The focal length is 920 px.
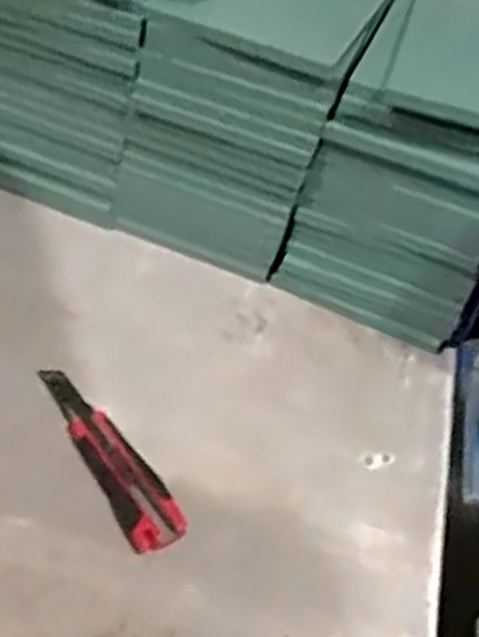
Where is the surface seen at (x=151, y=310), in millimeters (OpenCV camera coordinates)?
(-75, -6, 780)

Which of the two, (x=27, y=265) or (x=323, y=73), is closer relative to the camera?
(x=323, y=73)

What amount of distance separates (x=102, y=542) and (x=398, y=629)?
20.5 cm

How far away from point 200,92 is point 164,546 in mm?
354

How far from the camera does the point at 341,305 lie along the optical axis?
2.694 ft

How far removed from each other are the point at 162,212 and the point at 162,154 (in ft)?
0.195

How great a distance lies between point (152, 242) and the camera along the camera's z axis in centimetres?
84.8

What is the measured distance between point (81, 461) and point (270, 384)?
0.565 ft

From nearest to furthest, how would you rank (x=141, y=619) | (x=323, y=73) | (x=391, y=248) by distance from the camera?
(x=141, y=619), (x=323, y=73), (x=391, y=248)

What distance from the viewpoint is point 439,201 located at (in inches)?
28.48

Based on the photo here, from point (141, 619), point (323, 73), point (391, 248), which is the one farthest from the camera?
point (391, 248)

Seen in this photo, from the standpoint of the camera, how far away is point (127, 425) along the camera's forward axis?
2.275 feet

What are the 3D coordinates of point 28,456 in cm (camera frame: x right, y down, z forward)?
(-15.4, 10.1, 65.4)

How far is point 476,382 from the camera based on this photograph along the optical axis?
0.778m

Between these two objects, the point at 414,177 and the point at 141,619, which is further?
the point at 414,177

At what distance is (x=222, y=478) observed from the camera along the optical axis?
2.220ft

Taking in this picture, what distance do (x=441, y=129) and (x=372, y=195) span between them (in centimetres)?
8.3

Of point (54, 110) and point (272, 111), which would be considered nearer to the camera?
point (272, 111)

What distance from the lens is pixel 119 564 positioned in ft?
1.995

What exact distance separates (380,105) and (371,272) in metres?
0.157

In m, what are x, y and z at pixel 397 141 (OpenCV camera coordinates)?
(0.115, -0.130, 0.702)

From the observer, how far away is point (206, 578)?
0.616 meters

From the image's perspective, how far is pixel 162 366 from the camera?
0.736 metres
